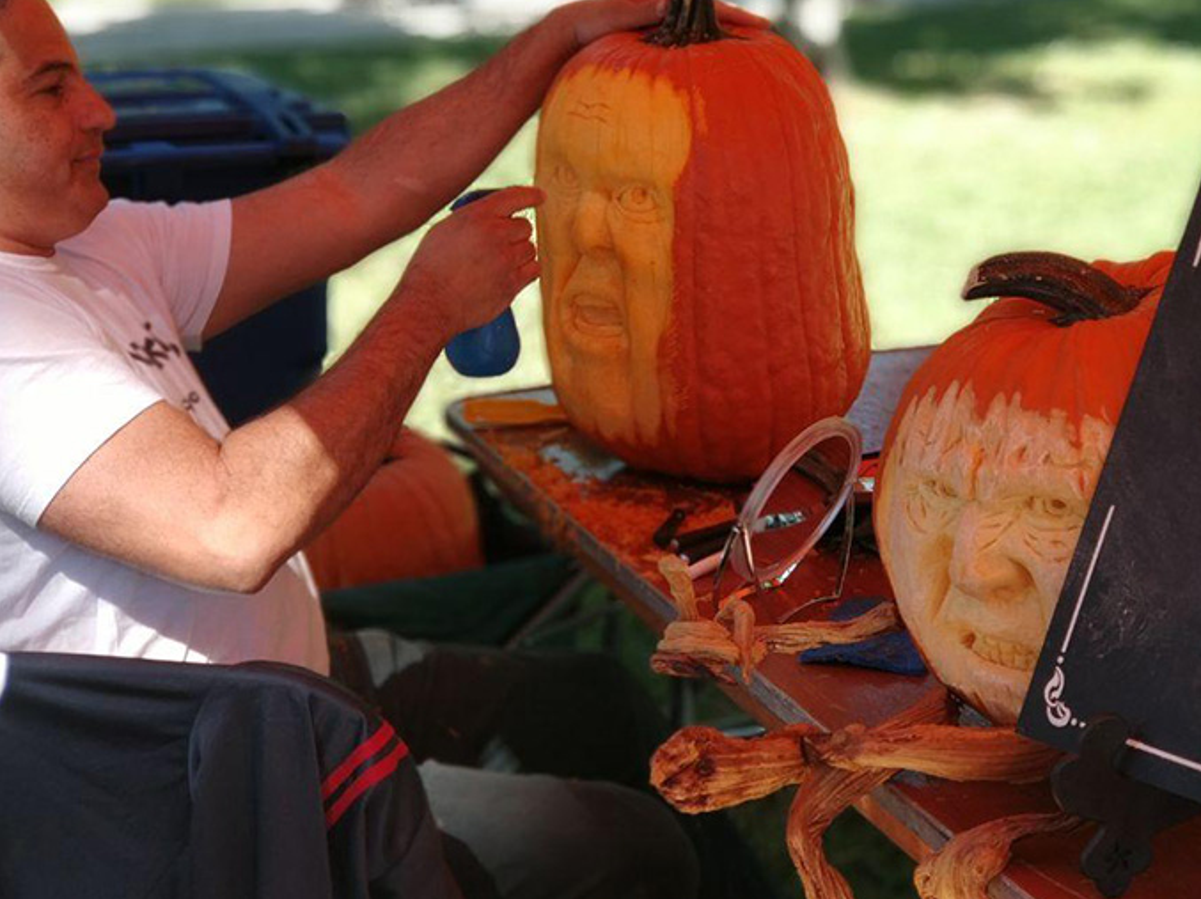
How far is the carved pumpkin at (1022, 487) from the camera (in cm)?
159.7
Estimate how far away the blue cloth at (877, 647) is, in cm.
181.1
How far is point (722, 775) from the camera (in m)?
1.58
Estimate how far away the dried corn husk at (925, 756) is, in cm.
155.5
